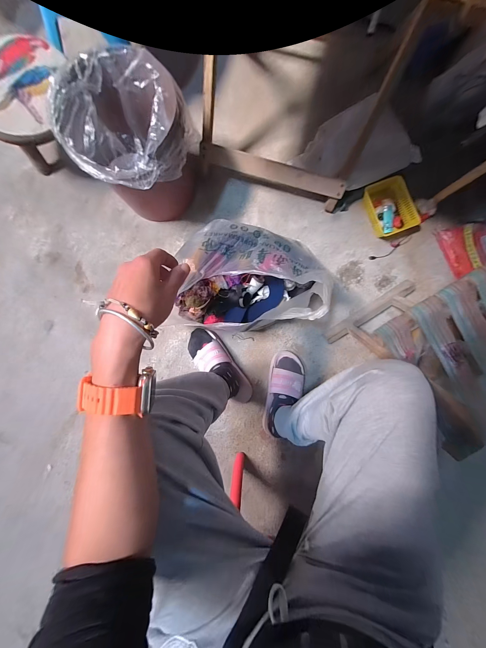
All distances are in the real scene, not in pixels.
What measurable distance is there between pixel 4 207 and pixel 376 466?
3.704 ft

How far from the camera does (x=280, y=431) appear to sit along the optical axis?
586mm

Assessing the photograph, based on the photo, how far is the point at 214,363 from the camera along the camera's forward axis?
25.50 inches

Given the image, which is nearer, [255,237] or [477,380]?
[477,380]

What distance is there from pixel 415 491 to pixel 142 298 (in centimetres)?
39.2

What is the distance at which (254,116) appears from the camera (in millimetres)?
746

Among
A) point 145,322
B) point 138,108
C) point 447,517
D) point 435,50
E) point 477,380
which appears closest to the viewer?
point 145,322

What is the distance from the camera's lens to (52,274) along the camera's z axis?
2.353ft

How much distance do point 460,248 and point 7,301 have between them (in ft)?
4.415

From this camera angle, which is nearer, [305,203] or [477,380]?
[477,380]

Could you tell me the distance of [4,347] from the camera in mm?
715

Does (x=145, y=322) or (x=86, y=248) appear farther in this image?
(x=86, y=248)

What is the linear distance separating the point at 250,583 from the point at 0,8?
1.650 m

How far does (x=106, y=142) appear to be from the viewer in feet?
1.854

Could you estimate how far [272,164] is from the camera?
2.174ft

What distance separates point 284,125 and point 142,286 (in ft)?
2.649

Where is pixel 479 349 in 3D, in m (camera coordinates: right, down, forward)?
(0.421, 0.046, 0.425)

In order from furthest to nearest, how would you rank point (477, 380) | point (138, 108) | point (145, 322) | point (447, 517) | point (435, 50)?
point (447, 517)
point (435, 50)
point (138, 108)
point (477, 380)
point (145, 322)

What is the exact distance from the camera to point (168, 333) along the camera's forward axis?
0.718 m

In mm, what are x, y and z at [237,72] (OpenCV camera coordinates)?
(-16, -781, 741)

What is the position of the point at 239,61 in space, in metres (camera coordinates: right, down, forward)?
(-0.010, -0.810, 0.738)

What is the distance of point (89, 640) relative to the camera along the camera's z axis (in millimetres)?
159

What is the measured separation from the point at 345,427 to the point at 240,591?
0.834 feet
